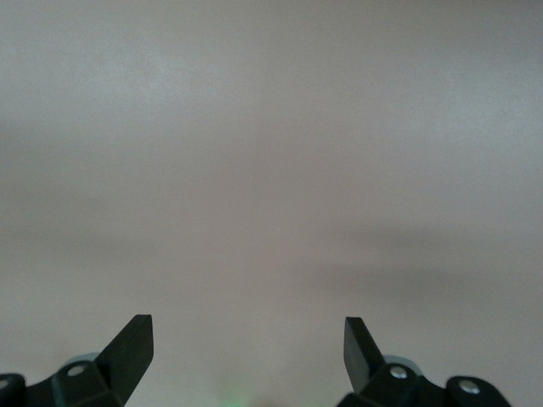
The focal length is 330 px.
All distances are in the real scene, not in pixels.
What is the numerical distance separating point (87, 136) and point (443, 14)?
599mm

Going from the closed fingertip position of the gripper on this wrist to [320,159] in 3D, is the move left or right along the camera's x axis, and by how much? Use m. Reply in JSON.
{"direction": "right", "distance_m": 0.088}

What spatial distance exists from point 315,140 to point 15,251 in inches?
22.50

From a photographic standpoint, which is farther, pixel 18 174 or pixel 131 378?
pixel 18 174

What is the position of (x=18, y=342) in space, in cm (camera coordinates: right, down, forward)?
(-49.3, 26.5, 62.8)

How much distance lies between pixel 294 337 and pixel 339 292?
12.1 centimetres

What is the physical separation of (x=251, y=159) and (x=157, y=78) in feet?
0.652

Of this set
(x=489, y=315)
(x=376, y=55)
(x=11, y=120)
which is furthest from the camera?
(x=489, y=315)

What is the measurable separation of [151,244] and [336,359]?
0.403 m

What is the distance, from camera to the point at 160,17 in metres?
0.506

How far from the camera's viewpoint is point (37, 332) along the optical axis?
0.623m

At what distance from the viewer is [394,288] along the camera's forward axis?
585 millimetres

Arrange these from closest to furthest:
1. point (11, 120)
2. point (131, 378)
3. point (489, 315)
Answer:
point (131, 378) → point (11, 120) → point (489, 315)

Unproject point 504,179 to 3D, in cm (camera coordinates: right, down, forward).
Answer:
(38.5, -4.3, 54.3)

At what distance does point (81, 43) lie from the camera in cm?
51.6

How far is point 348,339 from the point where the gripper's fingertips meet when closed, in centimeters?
4.9

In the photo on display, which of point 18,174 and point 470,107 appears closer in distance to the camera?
point 470,107

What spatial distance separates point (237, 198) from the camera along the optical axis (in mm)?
561

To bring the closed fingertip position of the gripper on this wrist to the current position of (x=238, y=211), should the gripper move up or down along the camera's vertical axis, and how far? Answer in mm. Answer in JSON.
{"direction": "up", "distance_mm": 48}

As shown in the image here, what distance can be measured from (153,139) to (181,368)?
1.425ft

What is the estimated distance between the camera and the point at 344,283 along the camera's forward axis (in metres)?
0.586

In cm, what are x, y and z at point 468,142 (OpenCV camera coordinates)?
(31.9, -10.3, 53.2)

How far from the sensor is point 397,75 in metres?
0.515

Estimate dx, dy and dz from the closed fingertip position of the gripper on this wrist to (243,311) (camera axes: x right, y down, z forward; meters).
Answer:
(-0.044, 0.136, 0.438)

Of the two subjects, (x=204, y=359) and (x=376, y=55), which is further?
(x=204, y=359)

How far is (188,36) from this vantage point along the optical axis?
1.675 feet

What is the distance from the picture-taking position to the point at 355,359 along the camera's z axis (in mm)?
128
